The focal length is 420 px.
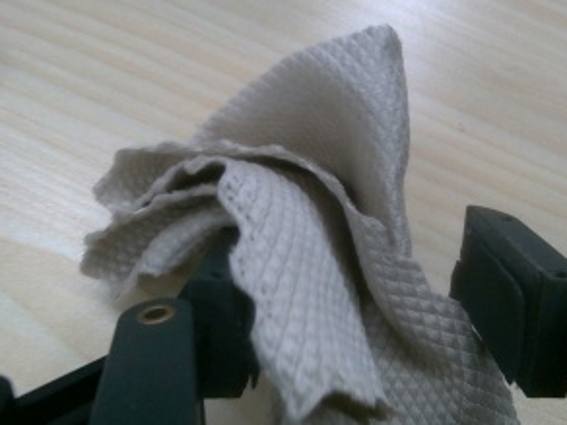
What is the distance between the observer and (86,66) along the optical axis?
16.5 centimetres

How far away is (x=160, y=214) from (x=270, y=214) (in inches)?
1.16

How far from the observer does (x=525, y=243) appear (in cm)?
7.3

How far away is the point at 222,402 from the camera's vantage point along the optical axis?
4.03 inches

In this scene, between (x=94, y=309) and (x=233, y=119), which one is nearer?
(x=233, y=119)

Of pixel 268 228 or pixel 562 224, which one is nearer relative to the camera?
pixel 268 228

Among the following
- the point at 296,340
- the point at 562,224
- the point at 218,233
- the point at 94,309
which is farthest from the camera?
the point at 562,224

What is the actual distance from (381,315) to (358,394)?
0.022 metres

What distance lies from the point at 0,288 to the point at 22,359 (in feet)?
0.072

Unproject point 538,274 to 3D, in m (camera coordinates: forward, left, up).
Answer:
(0.064, -0.041, -0.010)

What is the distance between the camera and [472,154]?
159 millimetres

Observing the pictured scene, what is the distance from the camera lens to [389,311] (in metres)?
0.083

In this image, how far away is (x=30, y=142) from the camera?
14.8 centimetres

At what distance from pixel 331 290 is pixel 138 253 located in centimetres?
4.9

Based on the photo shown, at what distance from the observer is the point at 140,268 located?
9.8 cm

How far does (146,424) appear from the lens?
0.047 meters

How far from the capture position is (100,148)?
0.149 meters

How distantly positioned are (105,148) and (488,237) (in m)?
0.124

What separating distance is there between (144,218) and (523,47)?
19.2 centimetres

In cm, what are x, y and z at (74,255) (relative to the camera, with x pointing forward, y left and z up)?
(13.1, 6.1, -1.3)

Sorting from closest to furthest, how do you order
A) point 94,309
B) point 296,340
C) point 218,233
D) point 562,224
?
point 296,340, point 218,233, point 94,309, point 562,224

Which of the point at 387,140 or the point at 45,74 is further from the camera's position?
the point at 45,74

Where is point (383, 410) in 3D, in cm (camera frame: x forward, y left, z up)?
(7.3, -1.8, -3.5)
